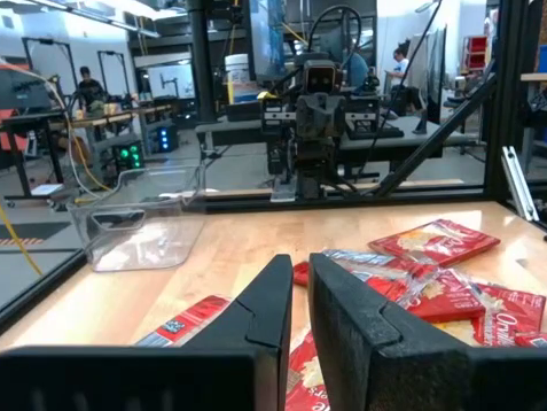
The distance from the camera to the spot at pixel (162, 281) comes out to 513 millimeters.
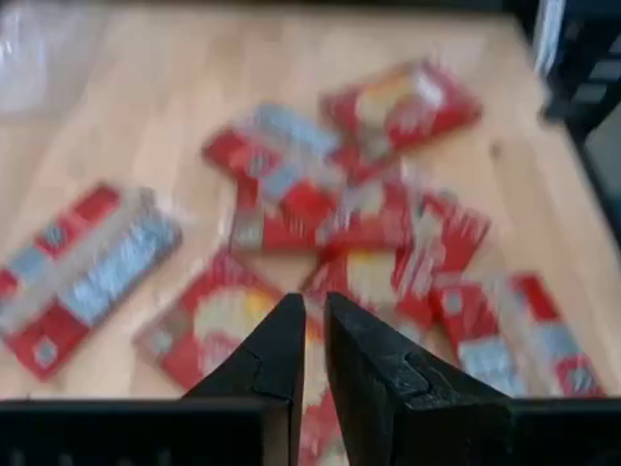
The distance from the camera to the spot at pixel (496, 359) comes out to 320 millimeters.
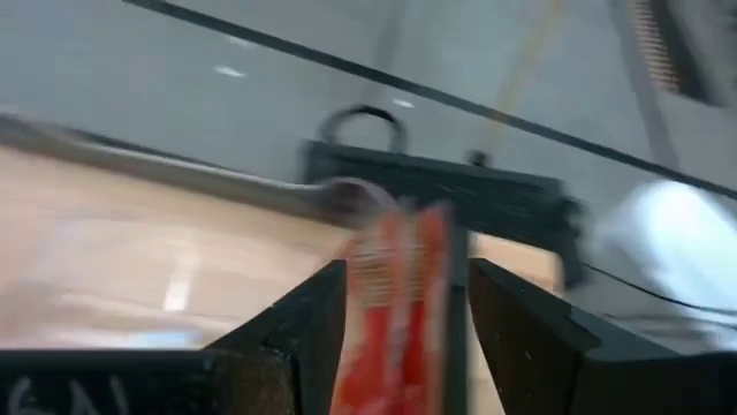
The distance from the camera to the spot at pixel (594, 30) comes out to 2400 millimeters.
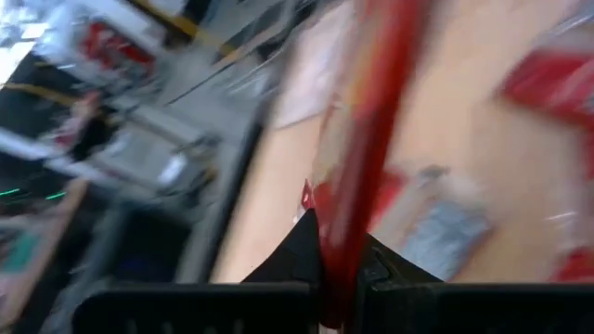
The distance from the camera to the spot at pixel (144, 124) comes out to 2865 millimeters.
